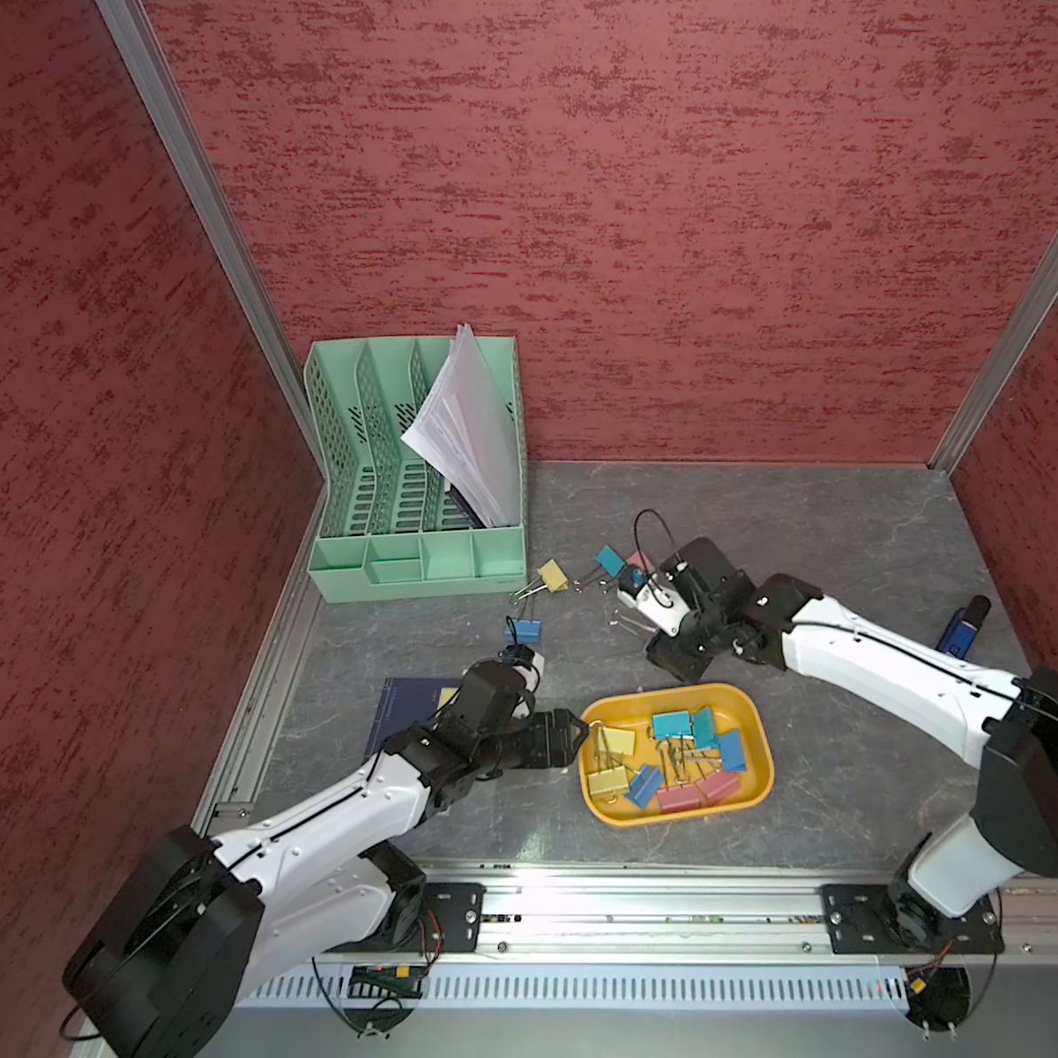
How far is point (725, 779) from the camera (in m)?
0.852
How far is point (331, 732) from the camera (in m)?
0.905
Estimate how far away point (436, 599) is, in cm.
104.5
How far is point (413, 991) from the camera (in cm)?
73.4
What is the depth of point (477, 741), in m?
0.659
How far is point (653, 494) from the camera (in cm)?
119.5
